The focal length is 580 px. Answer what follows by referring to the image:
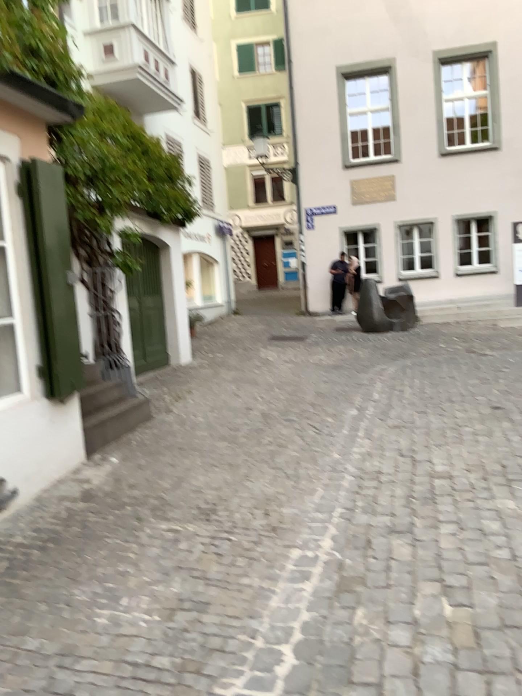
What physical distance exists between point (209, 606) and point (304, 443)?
2.39m

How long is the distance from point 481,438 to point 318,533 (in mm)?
2025

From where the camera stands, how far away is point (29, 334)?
4113 mm

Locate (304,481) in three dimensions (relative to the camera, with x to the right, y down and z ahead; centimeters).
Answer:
(30, 95, 409)

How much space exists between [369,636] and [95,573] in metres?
1.41

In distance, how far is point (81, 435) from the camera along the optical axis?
4.62m

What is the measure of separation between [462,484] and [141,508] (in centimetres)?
209

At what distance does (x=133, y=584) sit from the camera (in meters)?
2.82

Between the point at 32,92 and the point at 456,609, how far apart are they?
404 cm

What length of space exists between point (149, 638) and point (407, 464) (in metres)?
2.42

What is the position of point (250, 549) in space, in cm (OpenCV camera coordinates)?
(-6, 110, 314)

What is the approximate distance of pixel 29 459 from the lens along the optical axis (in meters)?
3.94

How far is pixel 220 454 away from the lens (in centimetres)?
467

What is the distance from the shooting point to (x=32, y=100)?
399 centimetres

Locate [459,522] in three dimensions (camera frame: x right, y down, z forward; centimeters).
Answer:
(112, 100, 328)

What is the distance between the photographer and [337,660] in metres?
2.19

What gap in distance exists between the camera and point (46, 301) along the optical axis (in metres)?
4.18

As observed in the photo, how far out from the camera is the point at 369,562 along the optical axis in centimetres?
292
